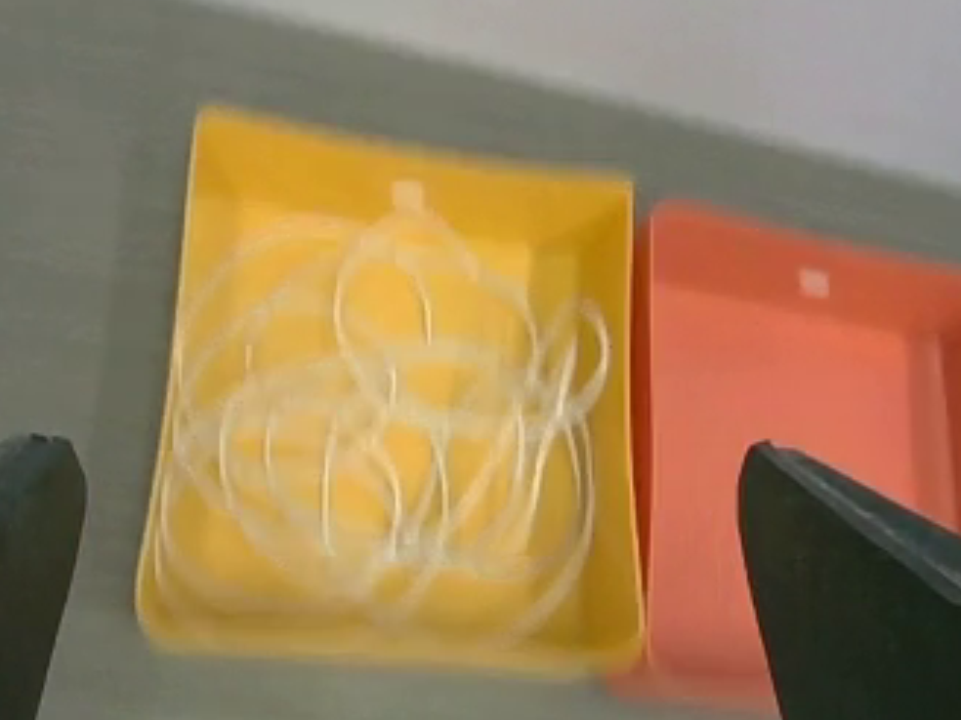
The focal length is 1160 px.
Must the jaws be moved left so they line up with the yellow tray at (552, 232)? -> no
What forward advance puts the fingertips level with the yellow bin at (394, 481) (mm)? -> 170
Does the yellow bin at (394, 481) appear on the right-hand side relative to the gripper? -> no
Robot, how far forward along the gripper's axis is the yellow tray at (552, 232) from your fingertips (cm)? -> 27.8
